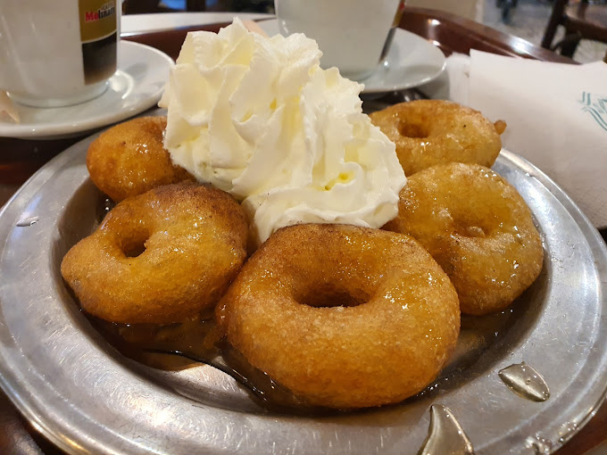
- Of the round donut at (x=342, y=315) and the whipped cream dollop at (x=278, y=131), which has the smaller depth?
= round donut
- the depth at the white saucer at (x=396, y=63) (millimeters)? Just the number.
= 453
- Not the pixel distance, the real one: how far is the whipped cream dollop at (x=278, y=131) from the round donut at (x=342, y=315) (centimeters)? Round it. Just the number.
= 8
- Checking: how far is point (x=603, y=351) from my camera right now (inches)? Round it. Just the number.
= 10
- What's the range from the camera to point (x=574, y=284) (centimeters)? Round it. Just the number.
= 27
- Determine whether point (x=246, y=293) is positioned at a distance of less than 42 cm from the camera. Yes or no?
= Yes
